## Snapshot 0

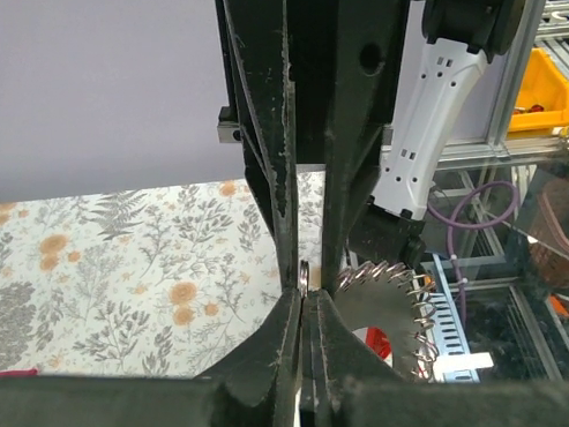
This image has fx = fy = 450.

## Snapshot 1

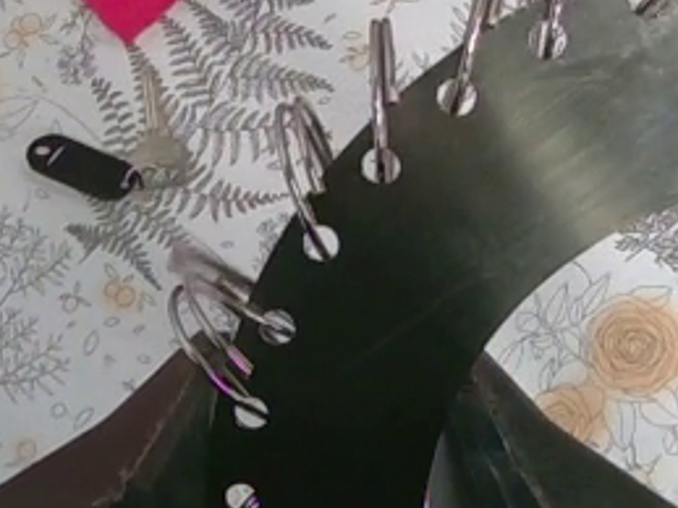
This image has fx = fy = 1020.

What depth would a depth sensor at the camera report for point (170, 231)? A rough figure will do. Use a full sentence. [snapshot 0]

The depth of point (170, 231) is 75 cm.

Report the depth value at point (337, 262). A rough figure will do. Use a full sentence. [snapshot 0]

Point (337, 262) appears at a camera distance of 15 cm.

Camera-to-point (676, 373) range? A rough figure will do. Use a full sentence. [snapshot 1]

Point (676, 373) has a depth from the camera of 40 cm.

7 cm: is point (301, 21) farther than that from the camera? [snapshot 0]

Yes.

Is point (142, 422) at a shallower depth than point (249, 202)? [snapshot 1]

Yes.

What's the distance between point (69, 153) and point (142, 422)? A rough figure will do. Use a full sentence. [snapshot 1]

Point (142, 422) lies at a distance from point (69, 153) of about 34 cm.

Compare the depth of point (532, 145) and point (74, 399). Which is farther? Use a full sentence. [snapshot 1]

Of point (532, 145) and point (74, 399), the more distant from the viewpoint is point (74, 399).

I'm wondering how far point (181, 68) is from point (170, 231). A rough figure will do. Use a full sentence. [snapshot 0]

The real-world distance between point (170, 231) and point (181, 68) is approximately 26 cm.

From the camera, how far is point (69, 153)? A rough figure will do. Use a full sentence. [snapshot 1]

Looking through the camera, point (69, 153) is about 43 cm away.

